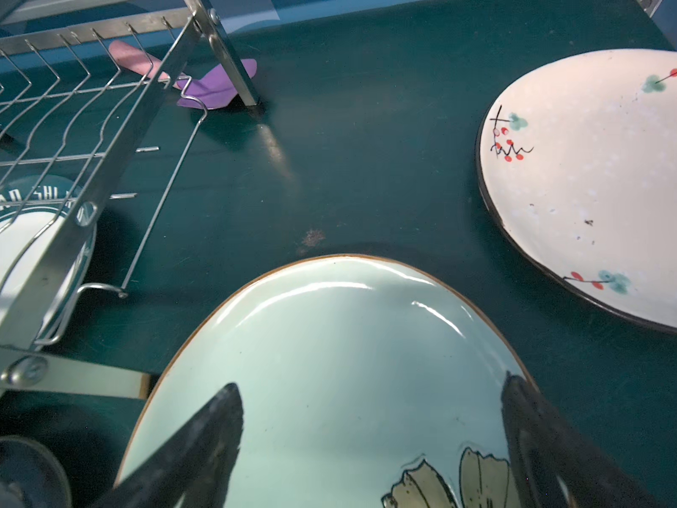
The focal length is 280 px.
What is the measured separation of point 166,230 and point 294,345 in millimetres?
147

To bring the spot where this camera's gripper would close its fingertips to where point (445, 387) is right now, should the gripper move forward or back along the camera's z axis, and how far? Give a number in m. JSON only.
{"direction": "forward", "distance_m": 0.045}

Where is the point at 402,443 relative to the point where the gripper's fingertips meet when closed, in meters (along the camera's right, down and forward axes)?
(0.023, 0.042, 0.045)

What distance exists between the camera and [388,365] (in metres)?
0.154

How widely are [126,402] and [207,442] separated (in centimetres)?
14.3

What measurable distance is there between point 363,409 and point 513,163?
0.572 ft

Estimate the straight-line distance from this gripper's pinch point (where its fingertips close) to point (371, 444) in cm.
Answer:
6.6

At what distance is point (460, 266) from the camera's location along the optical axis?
175 mm

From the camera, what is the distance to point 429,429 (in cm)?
14.0

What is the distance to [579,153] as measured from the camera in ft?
0.591

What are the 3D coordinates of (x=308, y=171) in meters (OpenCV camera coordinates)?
(-0.023, -0.065, 0.234)

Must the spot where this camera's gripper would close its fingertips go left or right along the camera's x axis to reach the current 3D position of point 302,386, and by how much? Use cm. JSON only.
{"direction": "left", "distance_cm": 2.7}

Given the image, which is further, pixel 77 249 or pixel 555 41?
pixel 555 41

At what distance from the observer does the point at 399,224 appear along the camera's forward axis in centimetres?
19.6

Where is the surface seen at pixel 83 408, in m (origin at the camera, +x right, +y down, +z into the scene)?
(-0.152, 0.086, 0.195)

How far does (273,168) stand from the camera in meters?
0.243

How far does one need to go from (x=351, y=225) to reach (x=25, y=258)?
10.16 inches

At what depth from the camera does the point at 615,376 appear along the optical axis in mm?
136

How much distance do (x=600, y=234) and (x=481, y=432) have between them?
128mm

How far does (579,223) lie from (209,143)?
0.987ft

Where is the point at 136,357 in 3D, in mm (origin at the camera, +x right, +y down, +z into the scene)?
(-127, 61, 201)

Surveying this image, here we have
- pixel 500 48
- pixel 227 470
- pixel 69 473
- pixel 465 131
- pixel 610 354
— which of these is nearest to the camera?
pixel 227 470

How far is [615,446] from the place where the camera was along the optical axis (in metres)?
0.126

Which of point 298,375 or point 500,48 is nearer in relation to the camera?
point 298,375

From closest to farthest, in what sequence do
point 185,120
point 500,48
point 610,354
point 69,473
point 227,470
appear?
point 227,470, point 610,354, point 69,473, point 500,48, point 185,120

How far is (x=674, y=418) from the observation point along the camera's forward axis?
125mm

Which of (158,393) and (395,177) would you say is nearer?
(158,393)
